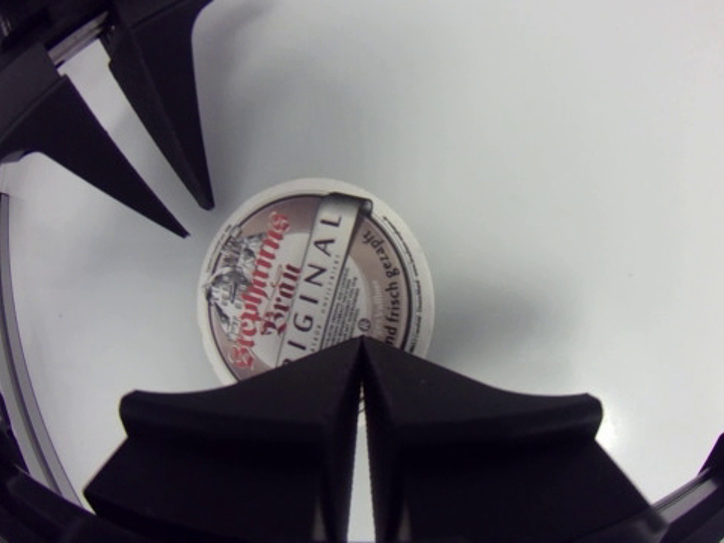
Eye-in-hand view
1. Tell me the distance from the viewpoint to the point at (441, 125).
Around 12.8 cm.
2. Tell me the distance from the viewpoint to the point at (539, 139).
11.7 cm.
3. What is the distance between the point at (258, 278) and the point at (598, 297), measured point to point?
The distance is about 13.7 cm.
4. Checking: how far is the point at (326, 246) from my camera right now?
Around 13.5 cm.
